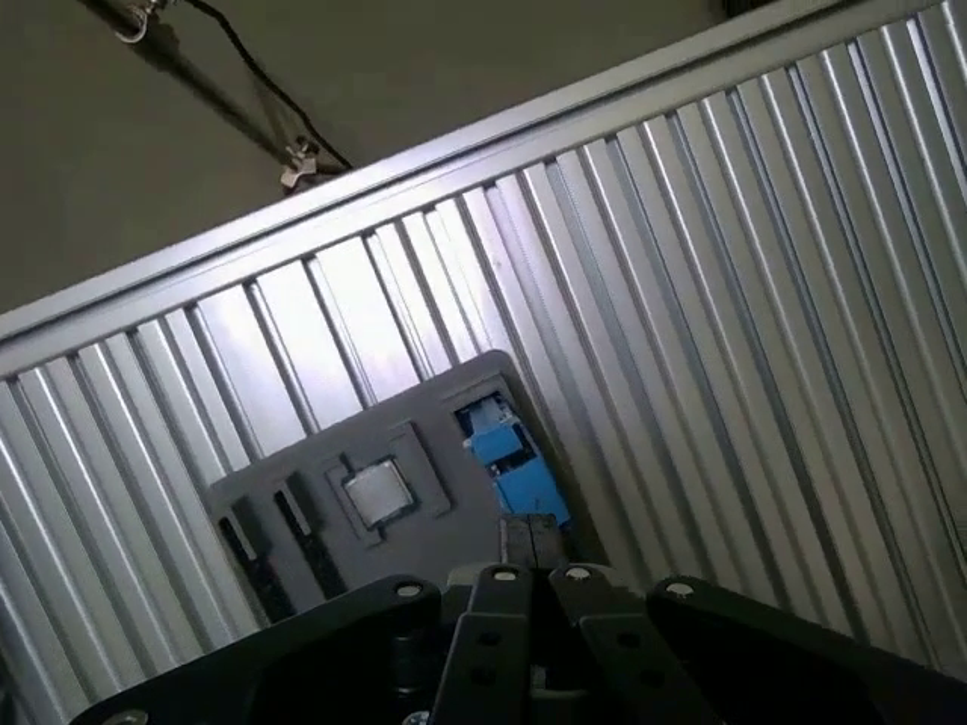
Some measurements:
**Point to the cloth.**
No cloth in view, so I can't say.

